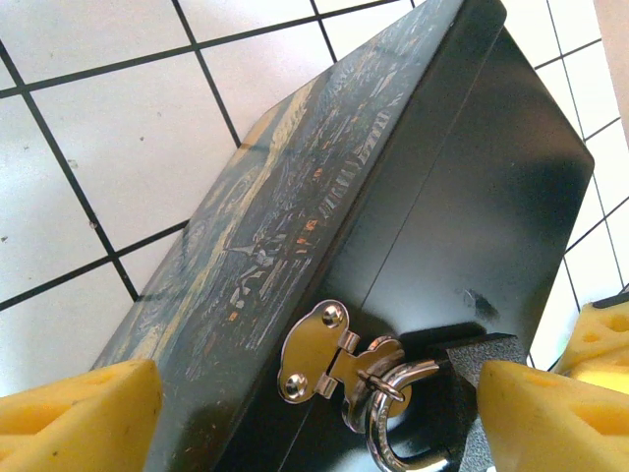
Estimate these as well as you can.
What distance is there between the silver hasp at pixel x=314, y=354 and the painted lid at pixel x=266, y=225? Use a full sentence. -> The straight-line distance between the silver hasp at pixel x=314, y=354 and the painted lid at pixel x=266, y=225 is 5.4 cm.
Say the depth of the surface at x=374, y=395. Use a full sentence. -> Along the camera's viewing axis, the surface at x=374, y=395 is 8.8 cm out.
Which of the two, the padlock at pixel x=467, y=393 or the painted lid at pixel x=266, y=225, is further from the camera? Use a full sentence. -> Of the two, the padlock at pixel x=467, y=393 and the painted lid at pixel x=266, y=225, the farther is the painted lid.
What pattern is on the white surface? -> A grid of black lines
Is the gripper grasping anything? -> No, its yellow fingers are spread apart and not gripping anything.
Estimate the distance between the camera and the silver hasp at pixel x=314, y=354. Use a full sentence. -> The silver hasp at pixel x=314, y=354 sits 8.3 cm from the camera.
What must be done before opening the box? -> Unlock and remove the padlock
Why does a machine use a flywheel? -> It stores rotational energy to keep the machine's speed steady.
